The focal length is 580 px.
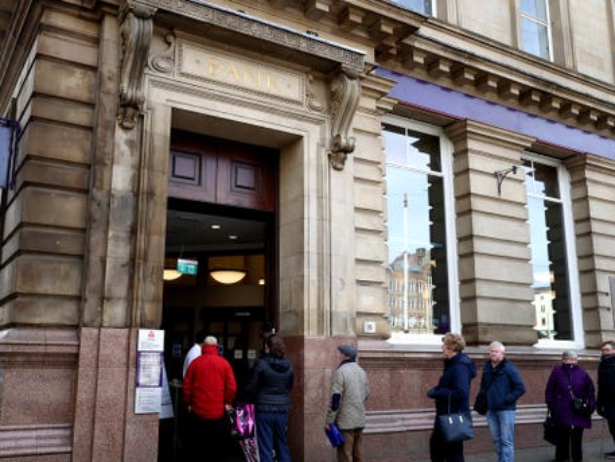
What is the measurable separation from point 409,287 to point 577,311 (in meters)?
4.73

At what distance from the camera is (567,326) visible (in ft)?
43.2

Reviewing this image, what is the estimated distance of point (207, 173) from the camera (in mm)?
9169

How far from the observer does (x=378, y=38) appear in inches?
415

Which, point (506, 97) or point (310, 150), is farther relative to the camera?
point (506, 97)

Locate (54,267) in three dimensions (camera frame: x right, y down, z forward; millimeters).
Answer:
(-3155, 452, 6994)

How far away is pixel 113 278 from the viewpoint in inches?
284

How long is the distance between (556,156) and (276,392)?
32.8ft

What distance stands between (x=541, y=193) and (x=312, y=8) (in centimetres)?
721

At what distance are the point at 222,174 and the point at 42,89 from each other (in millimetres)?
3023

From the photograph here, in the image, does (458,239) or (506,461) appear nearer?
(506,461)

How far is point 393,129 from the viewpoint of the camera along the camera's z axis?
11689 mm

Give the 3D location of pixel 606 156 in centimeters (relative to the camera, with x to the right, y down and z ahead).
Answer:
(701, -173, 1420)

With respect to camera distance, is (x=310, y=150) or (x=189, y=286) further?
(x=189, y=286)

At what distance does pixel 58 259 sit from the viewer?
23.2 feet

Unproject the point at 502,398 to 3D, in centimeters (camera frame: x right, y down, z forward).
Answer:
(281, 242, 853)

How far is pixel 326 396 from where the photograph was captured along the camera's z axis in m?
8.58

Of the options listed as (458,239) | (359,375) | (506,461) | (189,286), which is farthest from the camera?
(189,286)

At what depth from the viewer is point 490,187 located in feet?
39.3

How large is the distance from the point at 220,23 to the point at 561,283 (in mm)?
9483

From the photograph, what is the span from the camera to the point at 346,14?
32.7 feet

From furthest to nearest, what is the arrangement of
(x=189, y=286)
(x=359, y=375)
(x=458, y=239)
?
1. (x=189, y=286)
2. (x=458, y=239)
3. (x=359, y=375)

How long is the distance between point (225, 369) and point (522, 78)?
8.87 metres
